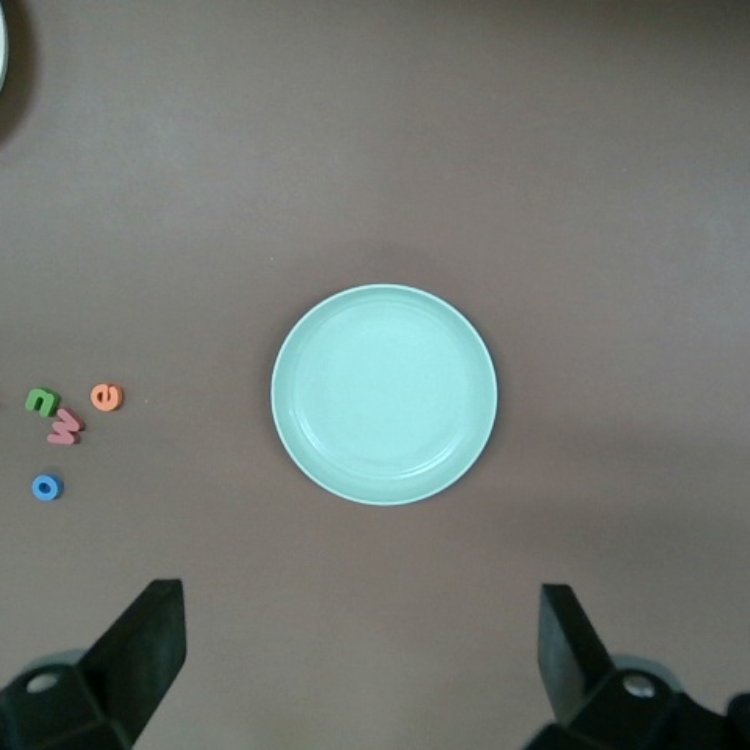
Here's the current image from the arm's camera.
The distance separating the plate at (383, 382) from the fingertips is 39 centimeters.
